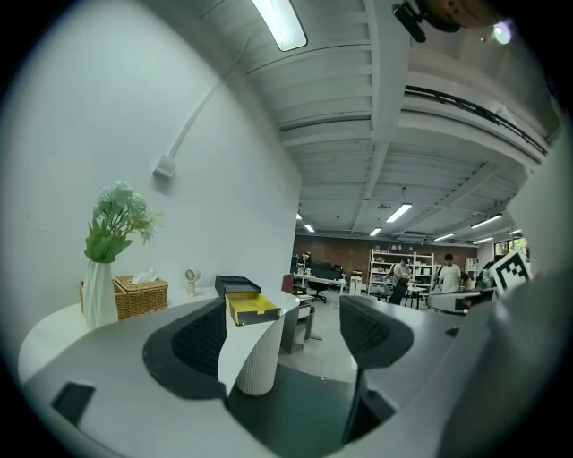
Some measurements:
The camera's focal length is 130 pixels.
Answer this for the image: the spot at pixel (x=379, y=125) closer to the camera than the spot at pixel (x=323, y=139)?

yep

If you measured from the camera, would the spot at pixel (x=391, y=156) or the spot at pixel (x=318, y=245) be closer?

spot at pixel (x=391, y=156)

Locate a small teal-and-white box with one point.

not visible

